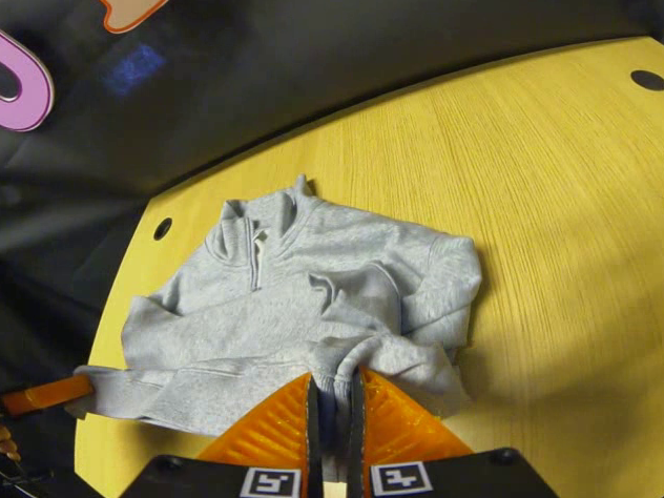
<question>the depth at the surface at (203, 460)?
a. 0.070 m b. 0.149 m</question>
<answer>a. 0.070 m</answer>
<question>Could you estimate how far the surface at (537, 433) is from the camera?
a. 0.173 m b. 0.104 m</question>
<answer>a. 0.173 m</answer>
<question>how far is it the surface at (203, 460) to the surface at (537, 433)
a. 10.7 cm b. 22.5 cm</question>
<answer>b. 22.5 cm</answer>
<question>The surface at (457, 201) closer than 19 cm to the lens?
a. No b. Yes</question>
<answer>a. No</answer>
